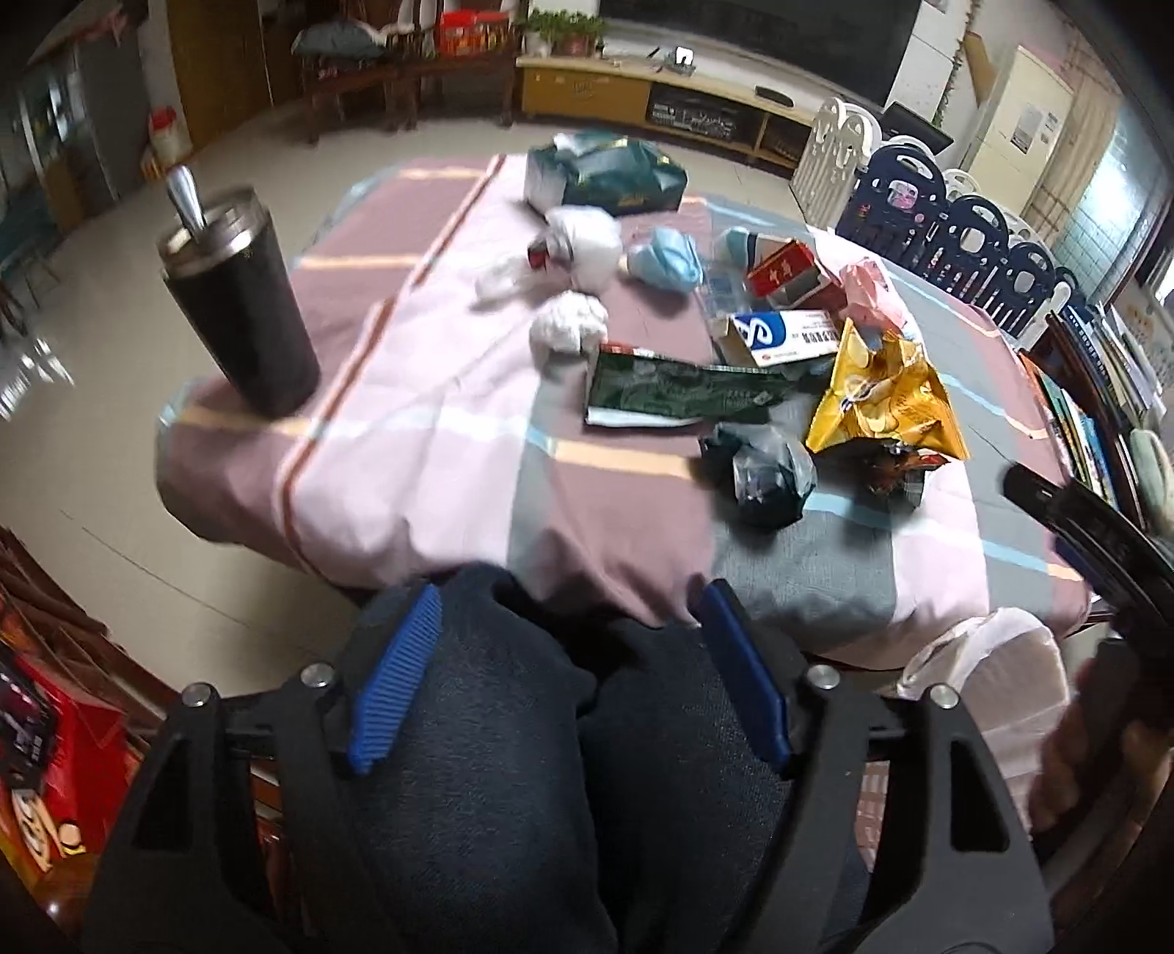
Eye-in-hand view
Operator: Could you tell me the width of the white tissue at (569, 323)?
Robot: 5.1 centimetres.
